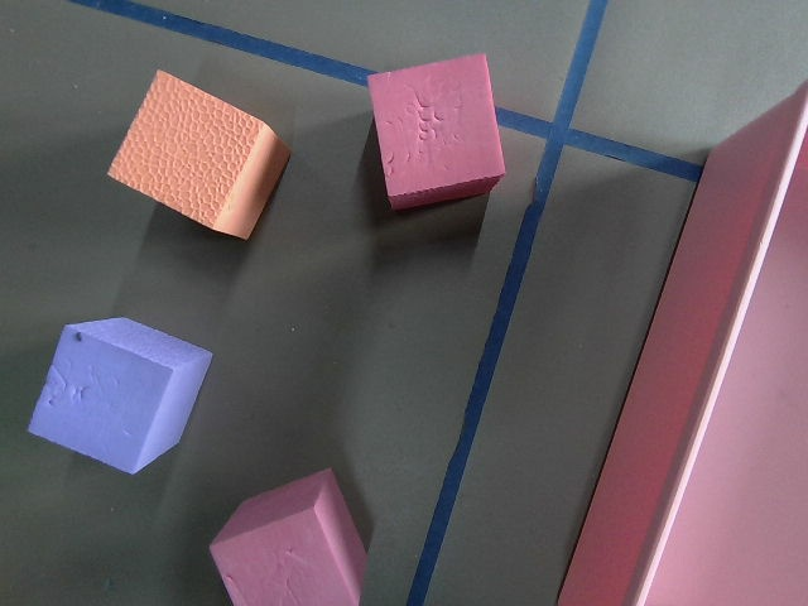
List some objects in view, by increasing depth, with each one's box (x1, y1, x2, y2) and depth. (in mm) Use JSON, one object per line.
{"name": "pink foam cube", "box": [369, 54, 505, 210], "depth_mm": 289}
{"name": "orange foam cube", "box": [107, 71, 290, 239], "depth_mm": 290}
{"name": "blue foam cube", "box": [29, 318, 212, 473], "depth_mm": 298}
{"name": "pink foam cube", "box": [211, 470, 366, 606], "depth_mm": 298}
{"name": "pink box", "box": [558, 83, 808, 606], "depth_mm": 348}

